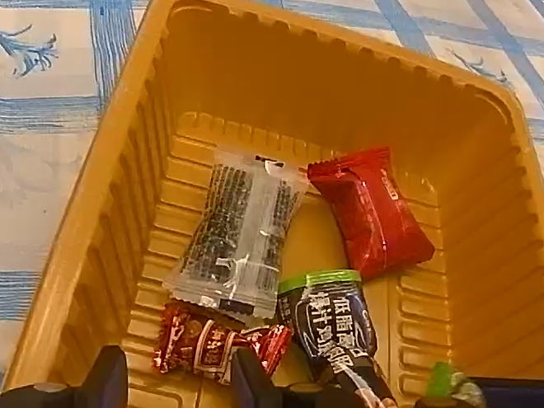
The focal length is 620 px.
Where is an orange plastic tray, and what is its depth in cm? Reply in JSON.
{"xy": [222, 70], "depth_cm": 32.4}
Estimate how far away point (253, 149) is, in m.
0.332
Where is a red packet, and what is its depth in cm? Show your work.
Location: (383, 234)
Opposite edges: (345, 156), (396, 269)
Apparent span = √((396 − 345)² + (269 − 156)²) = 124 px
Actual span ≈ 6.2 cm
Depth = focal length × actual span / apparent span = 620 × 6.2 / 124 = 31.0 cm
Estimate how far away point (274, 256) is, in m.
0.263
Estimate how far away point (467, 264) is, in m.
0.291
